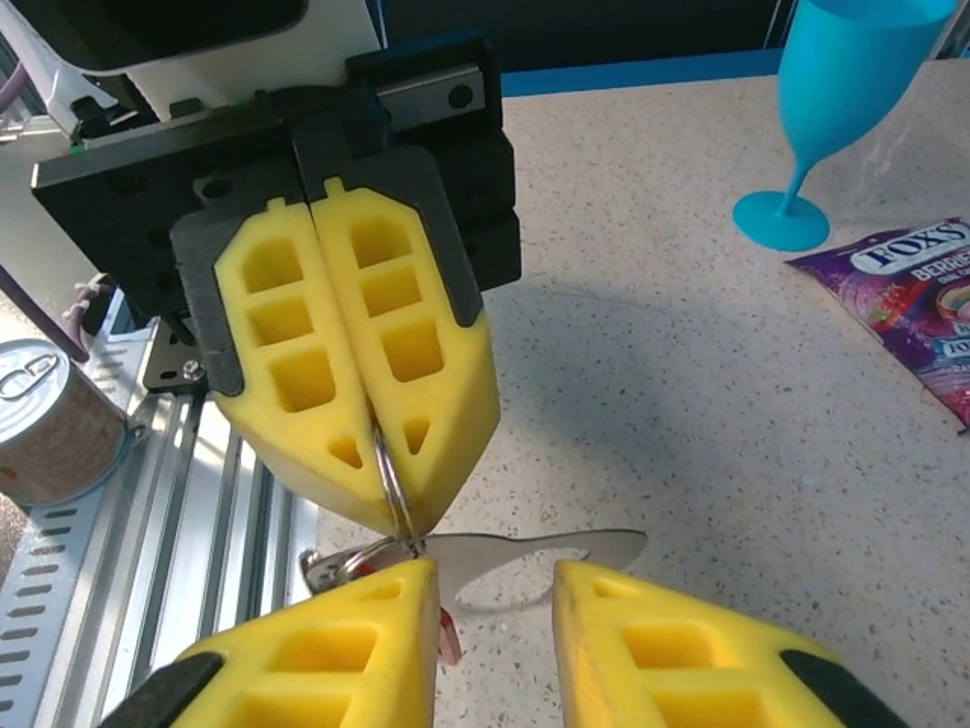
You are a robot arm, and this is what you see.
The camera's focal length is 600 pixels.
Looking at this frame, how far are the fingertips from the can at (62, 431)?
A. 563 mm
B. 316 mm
B
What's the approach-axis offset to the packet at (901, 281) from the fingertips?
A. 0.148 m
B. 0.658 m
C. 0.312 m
C
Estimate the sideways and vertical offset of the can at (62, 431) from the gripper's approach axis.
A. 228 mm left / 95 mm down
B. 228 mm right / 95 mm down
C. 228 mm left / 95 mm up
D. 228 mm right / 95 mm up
A
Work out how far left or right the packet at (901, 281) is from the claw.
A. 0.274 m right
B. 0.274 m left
A
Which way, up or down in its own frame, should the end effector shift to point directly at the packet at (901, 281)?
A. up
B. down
B
